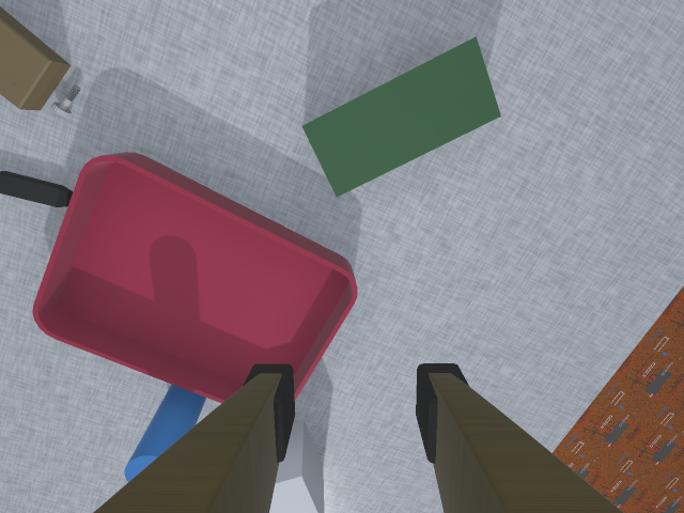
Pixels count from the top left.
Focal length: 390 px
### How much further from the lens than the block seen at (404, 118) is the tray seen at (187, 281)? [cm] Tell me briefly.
Around 5.8 cm, I think.

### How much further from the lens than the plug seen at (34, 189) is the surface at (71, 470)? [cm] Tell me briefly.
Around 8.1 cm, I think.

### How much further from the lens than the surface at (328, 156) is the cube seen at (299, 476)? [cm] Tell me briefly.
Around 5.2 cm, I think.

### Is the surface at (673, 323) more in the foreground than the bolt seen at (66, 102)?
no

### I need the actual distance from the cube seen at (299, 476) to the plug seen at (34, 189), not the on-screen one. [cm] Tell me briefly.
Approximately 25.6 cm.

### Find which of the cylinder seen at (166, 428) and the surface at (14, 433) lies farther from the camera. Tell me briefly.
The surface at (14, 433) is farther.

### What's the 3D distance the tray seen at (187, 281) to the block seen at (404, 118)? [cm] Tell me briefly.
Straight line: 18.2 cm.

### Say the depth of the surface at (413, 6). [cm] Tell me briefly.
23.0 cm from the camera.

